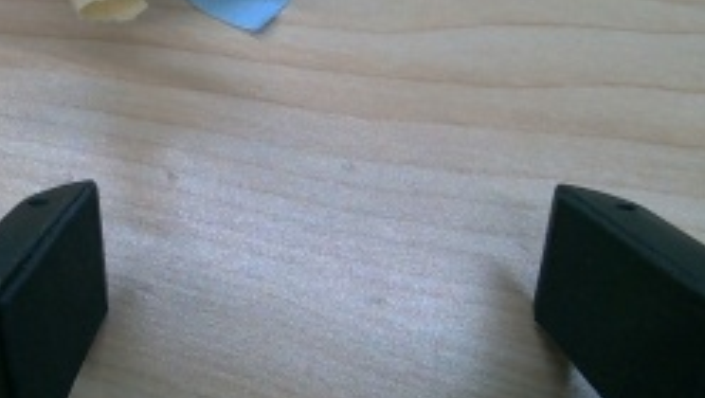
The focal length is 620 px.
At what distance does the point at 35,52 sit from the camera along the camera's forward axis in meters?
0.120

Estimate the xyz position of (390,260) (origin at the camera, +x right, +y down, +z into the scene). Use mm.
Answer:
(6, 11, 108)

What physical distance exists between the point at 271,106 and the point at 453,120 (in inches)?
1.40

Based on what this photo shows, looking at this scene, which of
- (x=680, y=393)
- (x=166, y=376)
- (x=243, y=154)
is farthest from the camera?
(x=243, y=154)

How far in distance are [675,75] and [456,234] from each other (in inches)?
2.42

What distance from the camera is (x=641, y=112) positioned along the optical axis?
0.129 metres

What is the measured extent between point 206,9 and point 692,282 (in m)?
0.103

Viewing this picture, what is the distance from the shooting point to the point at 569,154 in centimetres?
12.3

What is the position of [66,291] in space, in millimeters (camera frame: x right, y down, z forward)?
(-36, 12, 74)

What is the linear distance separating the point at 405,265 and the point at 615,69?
6.4cm

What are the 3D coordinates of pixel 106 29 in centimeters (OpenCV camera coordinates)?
(-5.2, -3.6, 12.5)

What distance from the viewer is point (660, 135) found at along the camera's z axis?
5.01 inches

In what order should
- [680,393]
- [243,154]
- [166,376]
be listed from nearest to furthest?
[680,393]
[166,376]
[243,154]

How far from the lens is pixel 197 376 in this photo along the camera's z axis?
0.094 meters

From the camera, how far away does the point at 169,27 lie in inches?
5.01

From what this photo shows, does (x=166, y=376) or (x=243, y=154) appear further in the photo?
(x=243, y=154)

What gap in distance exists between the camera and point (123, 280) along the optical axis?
0.328 ft

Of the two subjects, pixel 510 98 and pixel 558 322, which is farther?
pixel 510 98

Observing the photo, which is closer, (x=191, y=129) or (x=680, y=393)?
(x=680, y=393)

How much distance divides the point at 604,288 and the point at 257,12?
0.088 metres

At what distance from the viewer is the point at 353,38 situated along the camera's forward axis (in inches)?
5.16

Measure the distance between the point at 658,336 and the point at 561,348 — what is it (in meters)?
0.031

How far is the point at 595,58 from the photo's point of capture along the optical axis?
13.5 cm
